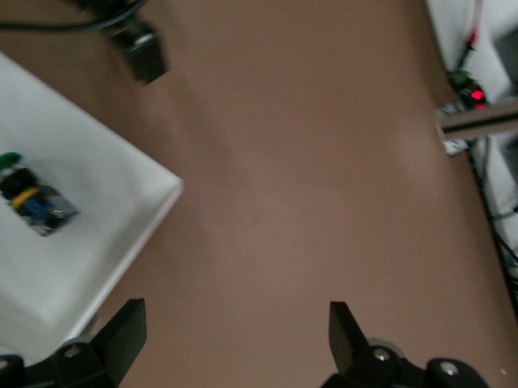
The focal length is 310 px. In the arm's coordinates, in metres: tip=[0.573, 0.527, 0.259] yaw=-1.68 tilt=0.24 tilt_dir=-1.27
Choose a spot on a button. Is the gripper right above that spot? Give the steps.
Button: pixel (28, 198)
Where the gripper would land: (209, 235)
Error right in the image ≈ -0.160 m
Error up in the image ≈ 0.058 m
Image right, in the arm's axes = (cos(yaw), sin(yaw)) = (cos(-1.68), sin(-1.68)) = (-0.109, -0.994)
Image up, in the arm's axes = (-sin(yaw), cos(yaw)) = (0.994, -0.109)
Move = error right × image right + error up × image up = -0.160 × (-0.109, -0.994) + 0.058 × (0.994, -0.109) = (0.075, 0.153) m
Goal = tip + move = (0.573, 0.527) + (0.075, 0.153) = (0.648, 0.680) m
Distance to move = √(0.075² + 0.153²) = 0.170 m
Lined up (within 0.02 m)? 0.170 ≥ 0.02, so no
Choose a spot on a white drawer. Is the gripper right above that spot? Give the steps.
White drawer: pixel (89, 259)
Where the gripper would land: (209, 235)
Error right in the image ≈ -0.128 m
Error up in the image ≈ -0.008 m
Image right, in the arm's axes = (cos(yaw), sin(yaw)) = (cos(-1.68), sin(-1.68)) = (-0.109, -0.994)
Image up, in the arm's axes = (-sin(yaw), cos(yaw)) = (0.994, -0.109)
Move = error right × image right + error up × image up = -0.128 × (-0.109, -0.994) + (-0.008) × (0.994, -0.109) = (0.006, 0.128) m
Goal = tip + move = (0.573, 0.527) + (0.006, 0.128) = (0.579, 0.655) m
Distance to move = √(0.006² + 0.128²) = 0.128 m
Lined up (within 0.02 m)? 0.128 ≥ 0.02, so no
